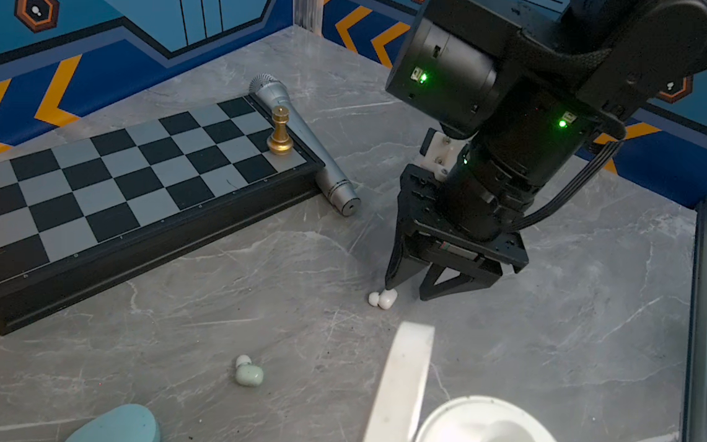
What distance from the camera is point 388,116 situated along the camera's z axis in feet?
2.034

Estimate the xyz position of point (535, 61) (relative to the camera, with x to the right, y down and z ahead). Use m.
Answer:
(0.096, -0.078, 0.222)

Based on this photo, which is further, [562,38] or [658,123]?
[658,123]

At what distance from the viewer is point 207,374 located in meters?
0.330

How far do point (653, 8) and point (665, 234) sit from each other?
1.458 feet

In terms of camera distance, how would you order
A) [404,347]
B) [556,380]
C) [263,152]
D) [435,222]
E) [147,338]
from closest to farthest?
[404,347], [435,222], [147,338], [556,380], [263,152]

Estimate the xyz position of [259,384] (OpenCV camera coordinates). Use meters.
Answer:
(-0.074, 0.121, 0.325)

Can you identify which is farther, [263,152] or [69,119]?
[69,119]

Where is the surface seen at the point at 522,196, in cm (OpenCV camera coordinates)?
(11.2, -1.5, 27.7)

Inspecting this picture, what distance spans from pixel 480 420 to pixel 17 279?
14.31 inches

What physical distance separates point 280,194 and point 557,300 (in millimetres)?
310

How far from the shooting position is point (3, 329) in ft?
1.085

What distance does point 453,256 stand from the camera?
311 millimetres

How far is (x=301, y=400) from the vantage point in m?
0.326

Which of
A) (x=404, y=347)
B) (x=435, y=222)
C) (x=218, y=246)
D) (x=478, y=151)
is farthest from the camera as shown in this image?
(x=218, y=246)

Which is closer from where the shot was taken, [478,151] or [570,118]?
[570,118]

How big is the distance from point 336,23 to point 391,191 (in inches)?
17.96

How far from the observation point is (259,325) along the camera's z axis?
0.365m

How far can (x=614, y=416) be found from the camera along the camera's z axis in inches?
13.86

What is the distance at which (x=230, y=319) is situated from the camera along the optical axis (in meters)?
0.365

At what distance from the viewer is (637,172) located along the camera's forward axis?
647mm

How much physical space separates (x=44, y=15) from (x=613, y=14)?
0.556 meters

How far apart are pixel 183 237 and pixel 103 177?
9.7cm
